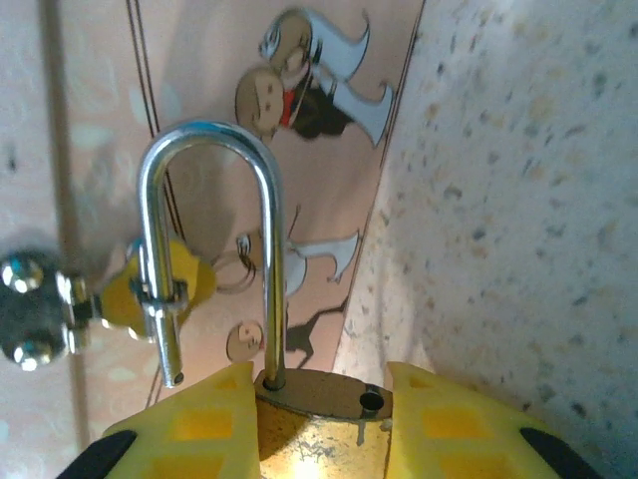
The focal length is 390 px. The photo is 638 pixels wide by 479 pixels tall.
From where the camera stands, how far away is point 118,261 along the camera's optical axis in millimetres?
79

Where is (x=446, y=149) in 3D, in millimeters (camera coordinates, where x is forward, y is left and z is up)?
(85, -28, 21)

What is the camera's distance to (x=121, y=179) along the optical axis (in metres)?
0.07

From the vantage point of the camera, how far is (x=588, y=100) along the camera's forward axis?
0.204 feet

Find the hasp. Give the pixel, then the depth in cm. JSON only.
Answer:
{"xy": [130, 294], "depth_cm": 7.7}

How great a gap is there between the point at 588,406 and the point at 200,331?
0.262 ft

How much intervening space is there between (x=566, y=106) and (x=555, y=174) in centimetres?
1.1

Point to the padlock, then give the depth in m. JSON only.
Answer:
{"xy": [313, 443], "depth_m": 0.074}

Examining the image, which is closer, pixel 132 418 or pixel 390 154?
pixel 132 418

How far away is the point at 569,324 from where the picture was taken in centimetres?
6.7

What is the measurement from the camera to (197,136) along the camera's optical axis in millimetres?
64

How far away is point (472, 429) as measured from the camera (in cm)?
6.9

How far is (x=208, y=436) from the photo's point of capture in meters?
0.07

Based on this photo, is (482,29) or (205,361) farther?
(205,361)

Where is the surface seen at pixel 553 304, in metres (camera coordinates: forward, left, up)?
(0.069, -0.042, -0.011)

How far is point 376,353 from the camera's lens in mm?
109

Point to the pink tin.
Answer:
(95, 110)

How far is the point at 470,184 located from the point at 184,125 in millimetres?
57
